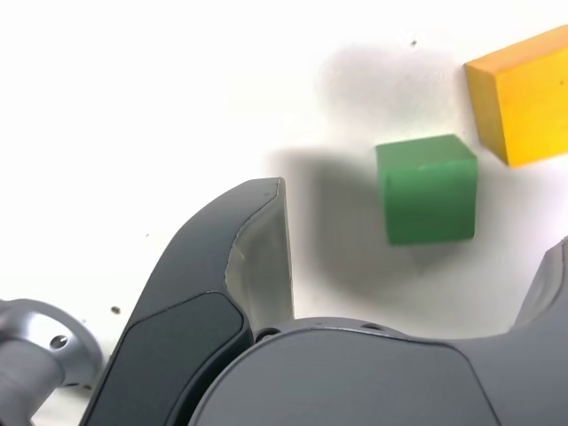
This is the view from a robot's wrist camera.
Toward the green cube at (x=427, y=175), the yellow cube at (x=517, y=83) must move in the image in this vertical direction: down.
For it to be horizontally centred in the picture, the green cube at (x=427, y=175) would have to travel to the left.
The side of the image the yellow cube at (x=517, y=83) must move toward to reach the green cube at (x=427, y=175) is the left.
